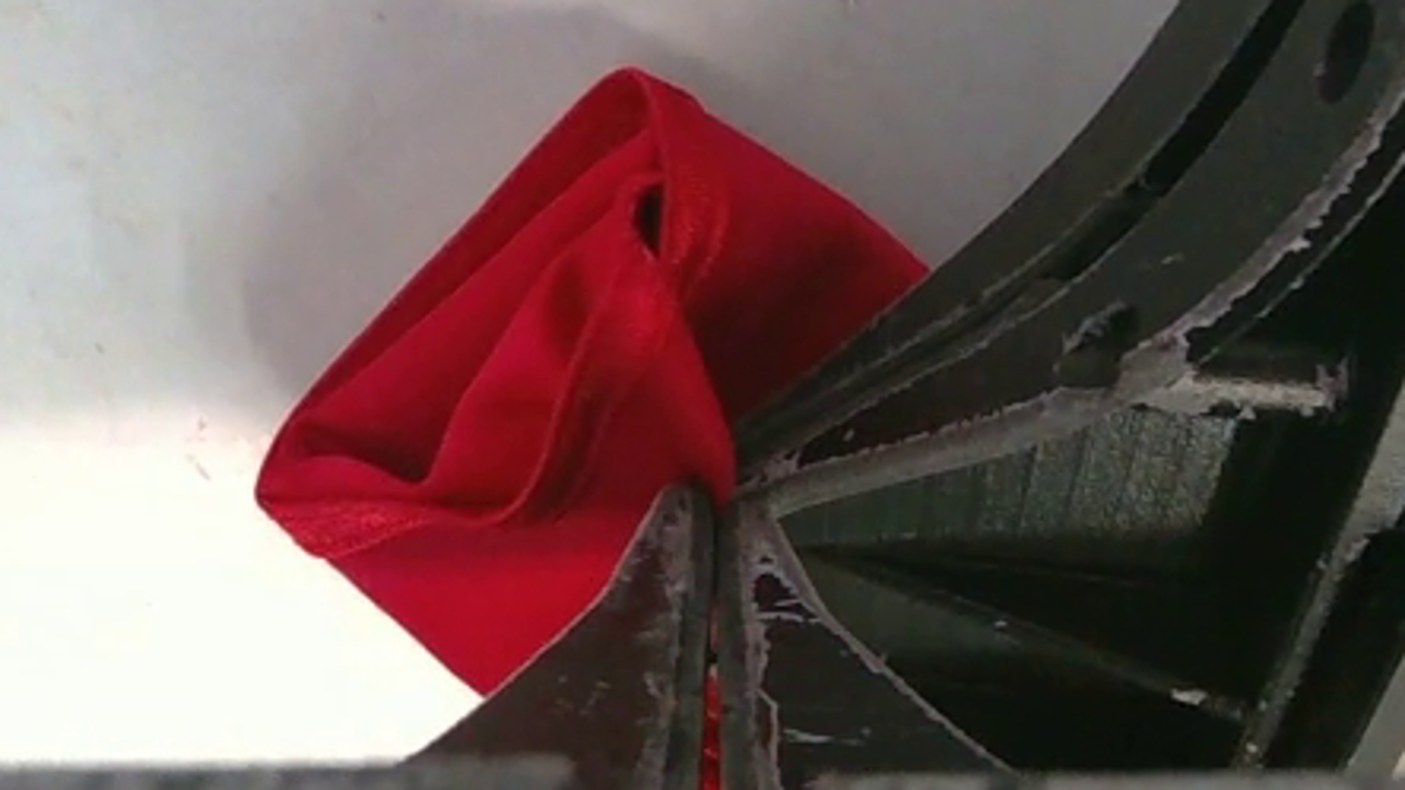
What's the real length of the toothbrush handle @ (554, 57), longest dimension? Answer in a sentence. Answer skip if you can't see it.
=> skip
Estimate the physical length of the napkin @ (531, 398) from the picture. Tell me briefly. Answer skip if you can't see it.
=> Roughly 71 mm.
